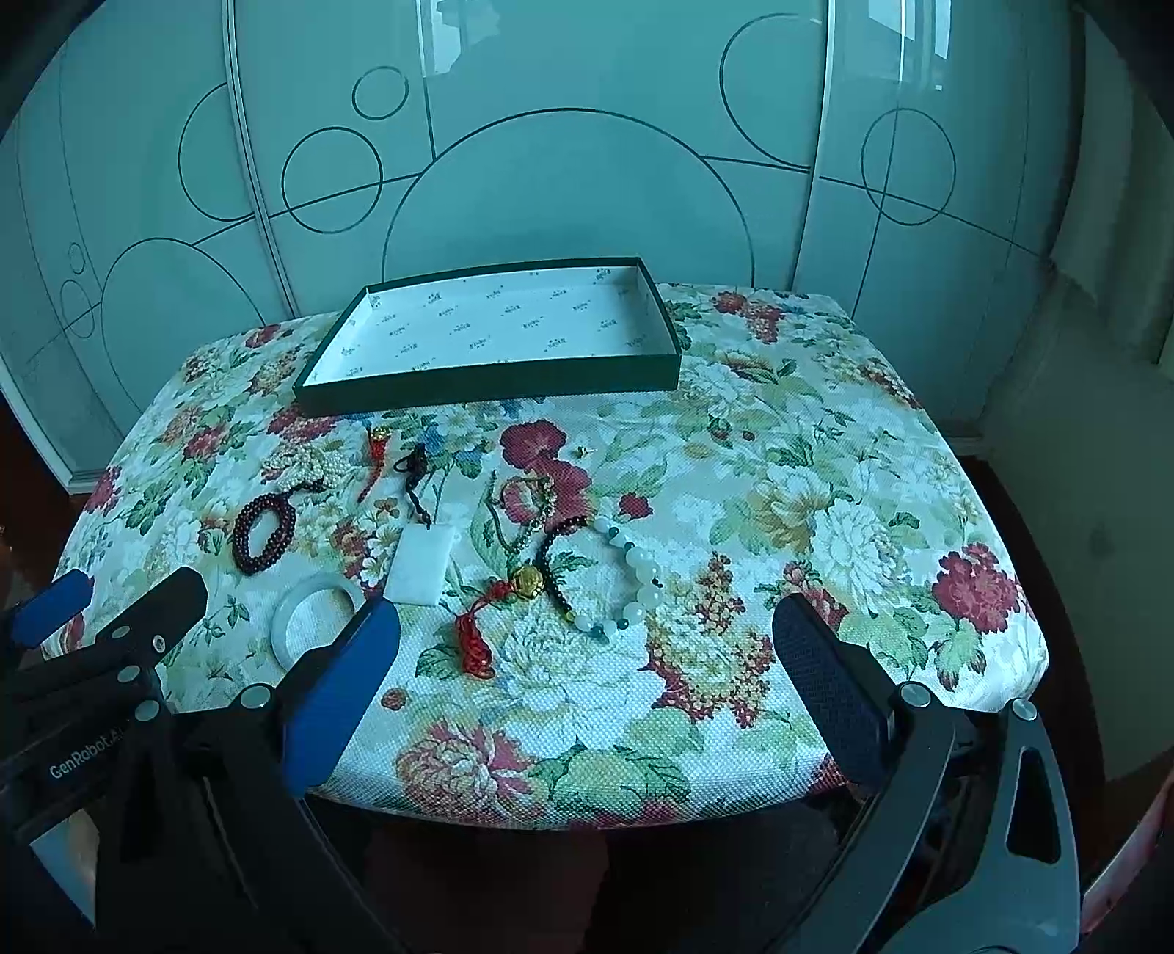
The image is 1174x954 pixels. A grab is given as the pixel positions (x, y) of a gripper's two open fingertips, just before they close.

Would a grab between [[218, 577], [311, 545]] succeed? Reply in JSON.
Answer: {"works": false, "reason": "slips"}

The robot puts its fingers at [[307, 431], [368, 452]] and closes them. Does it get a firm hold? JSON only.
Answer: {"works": false, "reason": "misses"}

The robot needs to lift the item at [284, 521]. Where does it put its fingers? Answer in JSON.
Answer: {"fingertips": [[251, 495], [306, 528]]}

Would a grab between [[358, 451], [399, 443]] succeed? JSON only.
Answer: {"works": true}

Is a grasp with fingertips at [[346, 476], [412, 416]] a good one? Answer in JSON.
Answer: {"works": false, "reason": "blocked"}

